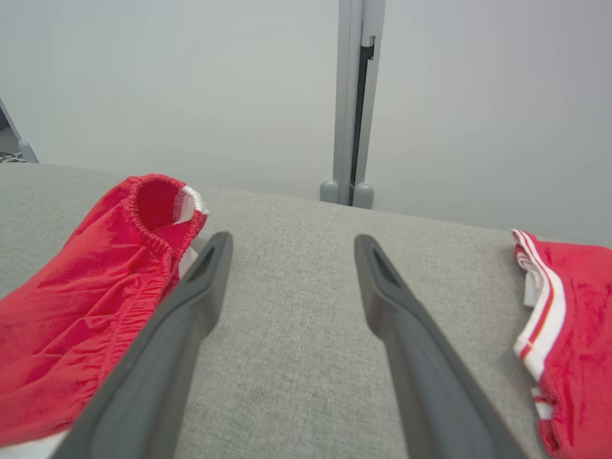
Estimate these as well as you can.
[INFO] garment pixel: (83, 287)
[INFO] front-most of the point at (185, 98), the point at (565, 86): The point at (565, 86).
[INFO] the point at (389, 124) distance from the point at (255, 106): 25.6 centimeters.
